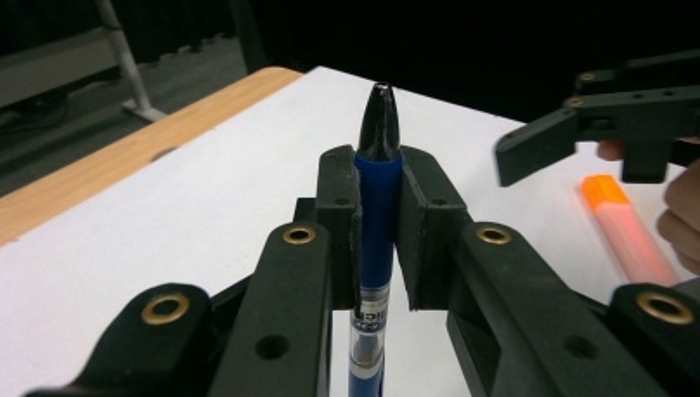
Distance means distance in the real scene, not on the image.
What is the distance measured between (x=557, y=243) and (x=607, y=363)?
27.1 cm

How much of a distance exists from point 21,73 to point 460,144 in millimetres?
1621

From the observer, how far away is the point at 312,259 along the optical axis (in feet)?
0.23

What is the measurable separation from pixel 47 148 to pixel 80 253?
5.282 ft

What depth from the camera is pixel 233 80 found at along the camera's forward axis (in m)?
1.94

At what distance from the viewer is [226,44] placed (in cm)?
234.2

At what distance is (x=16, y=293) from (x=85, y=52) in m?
1.57

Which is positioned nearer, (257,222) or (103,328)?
(103,328)

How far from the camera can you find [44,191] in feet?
1.18

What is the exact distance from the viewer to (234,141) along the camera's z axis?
393 millimetres

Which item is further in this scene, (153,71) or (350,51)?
(153,71)

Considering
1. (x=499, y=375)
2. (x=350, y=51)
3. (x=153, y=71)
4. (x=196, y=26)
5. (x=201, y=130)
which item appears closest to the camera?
(x=499, y=375)

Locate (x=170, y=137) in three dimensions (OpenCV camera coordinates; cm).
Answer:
(-20.7, -7.0, 43.1)

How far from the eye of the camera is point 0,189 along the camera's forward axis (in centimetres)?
131.5

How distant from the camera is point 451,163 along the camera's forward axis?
0.36 metres

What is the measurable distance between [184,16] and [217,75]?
483 millimetres

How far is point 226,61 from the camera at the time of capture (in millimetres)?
2124

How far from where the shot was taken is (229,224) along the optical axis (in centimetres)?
30.4

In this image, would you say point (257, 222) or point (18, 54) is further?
point (18, 54)

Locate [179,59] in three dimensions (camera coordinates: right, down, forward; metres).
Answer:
(-0.989, -0.803, 2.153)

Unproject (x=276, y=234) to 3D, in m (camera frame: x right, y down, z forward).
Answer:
(-0.015, 0.007, 0.075)

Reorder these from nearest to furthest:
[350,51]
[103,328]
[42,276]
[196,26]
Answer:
[103,328] < [42,276] < [350,51] < [196,26]
